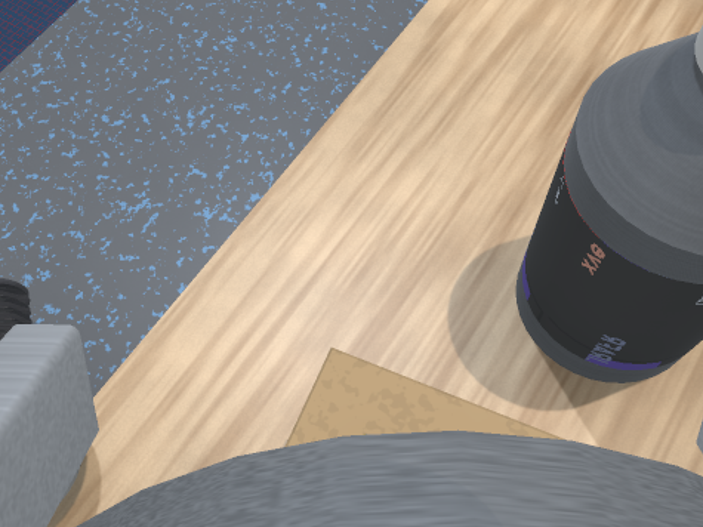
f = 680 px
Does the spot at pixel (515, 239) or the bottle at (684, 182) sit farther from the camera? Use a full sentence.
Between the spot at pixel (515, 239) and the bottle at (684, 182), the one lying at greater depth is the spot at pixel (515, 239).
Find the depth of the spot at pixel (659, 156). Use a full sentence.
The camera sees the spot at pixel (659, 156) at a depth of 152 mm.
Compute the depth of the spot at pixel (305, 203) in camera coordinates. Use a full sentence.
Along the camera's viewing axis, the spot at pixel (305, 203) is 279 mm out.
